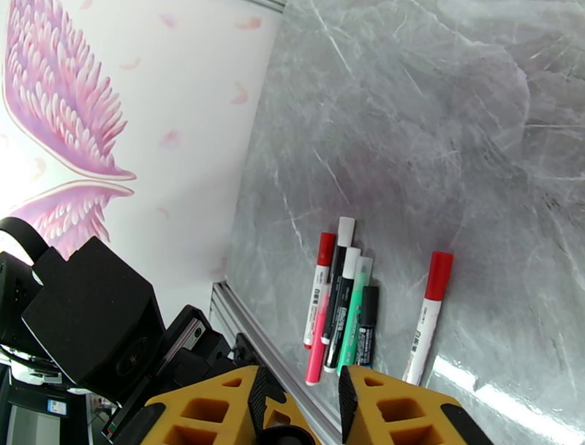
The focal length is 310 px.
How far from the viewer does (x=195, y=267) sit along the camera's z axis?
71.6 cm

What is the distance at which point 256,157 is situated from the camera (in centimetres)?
60.0

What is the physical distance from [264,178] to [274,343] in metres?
0.28

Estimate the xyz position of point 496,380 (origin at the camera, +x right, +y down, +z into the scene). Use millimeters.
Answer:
(145, 116, 170)

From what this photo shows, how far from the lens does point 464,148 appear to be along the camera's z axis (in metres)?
0.22

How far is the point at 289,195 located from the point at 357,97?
182 mm

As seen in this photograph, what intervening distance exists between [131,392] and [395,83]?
350 millimetres

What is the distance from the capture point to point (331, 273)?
355 mm

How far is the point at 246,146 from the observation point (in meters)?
0.70

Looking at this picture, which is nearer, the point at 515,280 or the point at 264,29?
the point at 515,280

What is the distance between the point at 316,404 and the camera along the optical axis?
0.35 meters

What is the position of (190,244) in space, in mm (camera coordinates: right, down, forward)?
(-259, 46, 696)

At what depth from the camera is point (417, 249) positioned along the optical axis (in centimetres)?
25.9

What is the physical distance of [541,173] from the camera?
0.534ft

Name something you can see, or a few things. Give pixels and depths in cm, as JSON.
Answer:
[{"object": "lone pen", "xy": [425, 343], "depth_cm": 22.2}, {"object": "grey table", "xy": [439, 110], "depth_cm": 24.6}, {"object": "red cap", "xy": [326, 249], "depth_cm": 35.6}]

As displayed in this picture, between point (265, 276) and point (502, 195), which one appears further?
point (265, 276)

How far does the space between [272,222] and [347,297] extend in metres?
0.23

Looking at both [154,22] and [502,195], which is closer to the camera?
[502,195]
